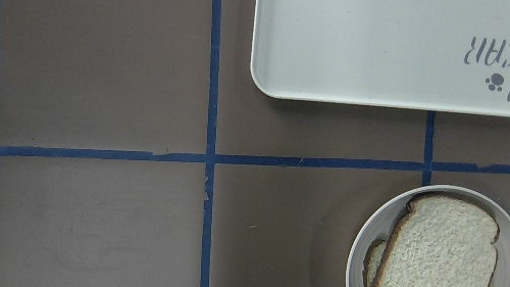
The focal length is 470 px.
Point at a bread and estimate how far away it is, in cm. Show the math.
Pixel: (438, 262)
Endpoints: (388, 241), (490, 278)
Apparent span = √((490 − 388)² + (278 − 241)²) = 109 px
Physical span ≈ 10.6 cm
Depth = focal length × physical span / apparent span = 470 × 10.6 / 109 = 45.7 cm
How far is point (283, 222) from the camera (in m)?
0.528
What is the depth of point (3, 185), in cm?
52.6
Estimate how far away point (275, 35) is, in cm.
51.2
